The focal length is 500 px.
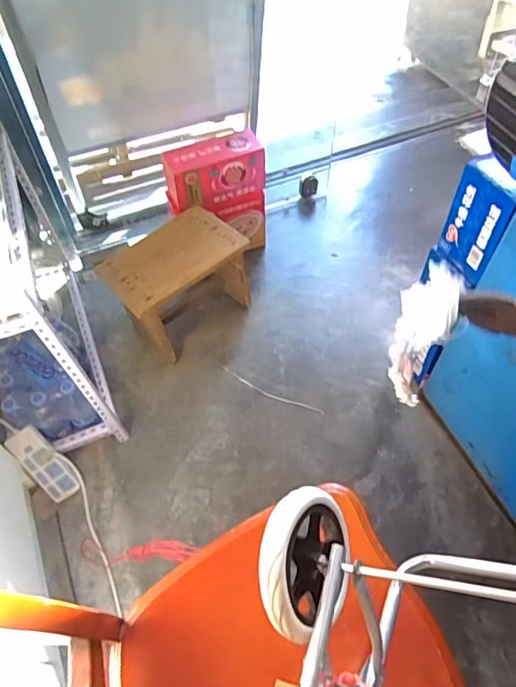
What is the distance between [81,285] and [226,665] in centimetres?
119.1

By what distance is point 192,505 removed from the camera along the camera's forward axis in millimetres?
1180

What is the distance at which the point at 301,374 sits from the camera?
136.9 centimetres

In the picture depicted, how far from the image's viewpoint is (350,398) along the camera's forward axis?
1328 millimetres

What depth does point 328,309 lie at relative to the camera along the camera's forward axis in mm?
1507

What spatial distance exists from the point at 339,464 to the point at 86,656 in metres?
0.768

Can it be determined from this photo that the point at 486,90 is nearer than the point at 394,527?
No

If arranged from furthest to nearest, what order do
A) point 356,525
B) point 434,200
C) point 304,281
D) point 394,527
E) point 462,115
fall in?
point 462,115 > point 434,200 > point 304,281 > point 394,527 > point 356,525

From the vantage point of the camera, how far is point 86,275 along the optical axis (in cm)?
158.3

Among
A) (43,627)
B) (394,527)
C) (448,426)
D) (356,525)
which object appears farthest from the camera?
(448,426)

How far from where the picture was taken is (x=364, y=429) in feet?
4.209

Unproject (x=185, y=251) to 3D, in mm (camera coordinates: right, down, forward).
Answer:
(-181, -230, 1257)

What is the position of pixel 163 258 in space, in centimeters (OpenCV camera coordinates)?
(-23.7, -21.3, 125.0)

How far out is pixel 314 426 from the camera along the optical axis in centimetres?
128.4

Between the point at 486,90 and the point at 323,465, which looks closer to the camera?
the point at 323,465

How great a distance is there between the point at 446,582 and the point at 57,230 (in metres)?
1.399

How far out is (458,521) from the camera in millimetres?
1140

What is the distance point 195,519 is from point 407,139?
1557 mm

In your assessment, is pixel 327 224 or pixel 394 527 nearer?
pixel 394 527

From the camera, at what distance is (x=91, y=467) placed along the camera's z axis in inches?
48.03

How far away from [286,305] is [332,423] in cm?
40.1

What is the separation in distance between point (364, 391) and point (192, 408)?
459 mm

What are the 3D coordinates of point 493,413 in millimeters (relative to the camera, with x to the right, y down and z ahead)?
(491, 147, 1044)
